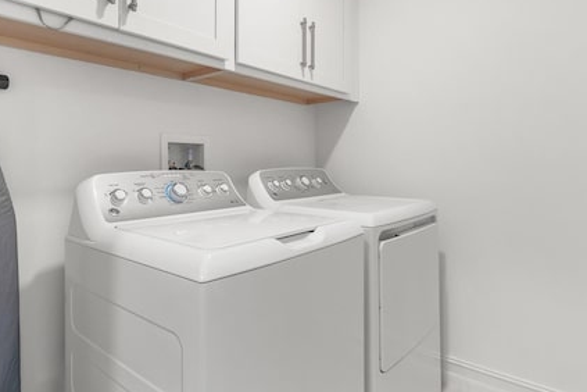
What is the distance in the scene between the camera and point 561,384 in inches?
71.0

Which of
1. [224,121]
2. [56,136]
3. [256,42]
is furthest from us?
[224,121]

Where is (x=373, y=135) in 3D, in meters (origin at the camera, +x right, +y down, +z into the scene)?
(0.47, -0.36, 2.25)

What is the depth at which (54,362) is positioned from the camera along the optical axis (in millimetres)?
1383

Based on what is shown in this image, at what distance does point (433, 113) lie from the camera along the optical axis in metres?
2.03

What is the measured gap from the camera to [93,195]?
117cm

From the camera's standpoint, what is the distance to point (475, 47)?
188cm

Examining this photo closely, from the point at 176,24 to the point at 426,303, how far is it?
59.2 inches

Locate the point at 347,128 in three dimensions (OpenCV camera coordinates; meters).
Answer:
(0.33, -0.43, 2.37)

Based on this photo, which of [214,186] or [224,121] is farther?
[224,121]

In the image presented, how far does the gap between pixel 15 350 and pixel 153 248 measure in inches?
26.9

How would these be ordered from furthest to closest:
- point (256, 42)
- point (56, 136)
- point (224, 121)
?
point (224, 121) > point (256, 42) > point (56, 136)

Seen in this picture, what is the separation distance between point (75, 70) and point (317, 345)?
1.26m

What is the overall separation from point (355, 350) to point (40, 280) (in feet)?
3.61

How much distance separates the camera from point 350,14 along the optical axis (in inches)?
85.2

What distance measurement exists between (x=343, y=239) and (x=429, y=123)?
1138mm

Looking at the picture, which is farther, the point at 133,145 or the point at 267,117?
the point at 267,117

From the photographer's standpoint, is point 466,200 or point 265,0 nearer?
point 265,0

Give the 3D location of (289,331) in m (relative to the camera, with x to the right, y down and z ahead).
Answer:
(-0.01, 0.34, 1.02)

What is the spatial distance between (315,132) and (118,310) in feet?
5.88

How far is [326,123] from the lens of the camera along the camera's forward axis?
8.15ft

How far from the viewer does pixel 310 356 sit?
1.10m

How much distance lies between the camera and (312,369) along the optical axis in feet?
3.64
